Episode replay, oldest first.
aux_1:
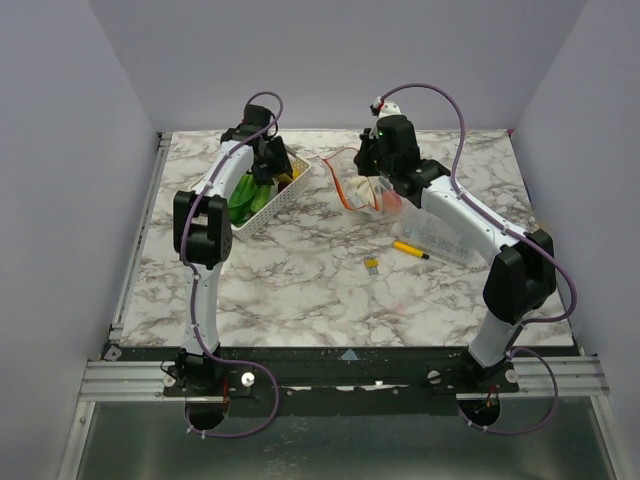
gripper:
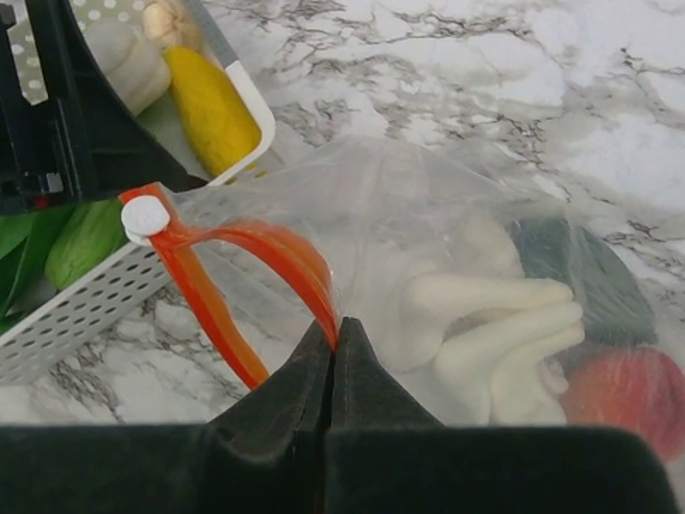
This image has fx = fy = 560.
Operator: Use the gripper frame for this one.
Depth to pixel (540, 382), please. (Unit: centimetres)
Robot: 28.8
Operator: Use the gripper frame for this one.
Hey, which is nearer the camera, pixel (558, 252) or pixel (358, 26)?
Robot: pixel (558, 252)
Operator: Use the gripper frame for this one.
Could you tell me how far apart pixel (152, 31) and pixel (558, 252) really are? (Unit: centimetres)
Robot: 33.0
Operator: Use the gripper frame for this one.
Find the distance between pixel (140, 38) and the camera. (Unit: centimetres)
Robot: 37.8
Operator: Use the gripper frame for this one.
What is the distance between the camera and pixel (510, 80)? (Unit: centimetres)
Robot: 38.1
